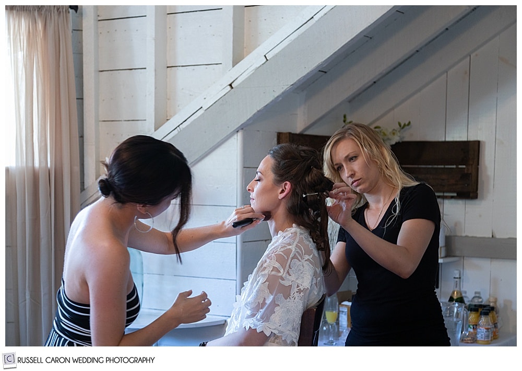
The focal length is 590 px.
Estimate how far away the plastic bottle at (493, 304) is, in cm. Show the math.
Edge pixels: (486, 300), (498, 314)
True size ≈ 7.4 cm
Size in the image = √((498 − 486)² + (314 − 300)²) = 18 px
Distance from the camera = focal length × true size / size in the image = 590 × 7.4 / 18 = 242.6 cm
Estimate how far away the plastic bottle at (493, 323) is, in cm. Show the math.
Edge pixels: (489, 304), (496, 339)
True size ≈ 13.8 cm
Size in the image = √((496 − 489)² + (339 − 304)²) = 36 px
Distance from the camera = focal length × true size / size in the image = 590 × 13.8 / 36 = 226.2 cm
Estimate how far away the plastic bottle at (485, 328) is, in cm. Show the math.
Edge pixels: (485, 309), (483, 344)
True size ≈ 13.6 cm
Size in the image = √((485 − 483)² + (344 − 309)²) = 35 px
Distance from the camera = focal length × true size / size in the image = 590 × 13.6 / 35 = 229.3 cm
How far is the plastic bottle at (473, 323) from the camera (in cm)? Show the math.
Edge pixels: (474, 304), (471, 342)
True size ≈ 15.1 cm
Size in the image = √((474 − 471)² + (342 − 304)²) = 38 px
Distance from the camera = focal length × true size / size in the image = 590 × 15.1 / 38 = 234.4 cm
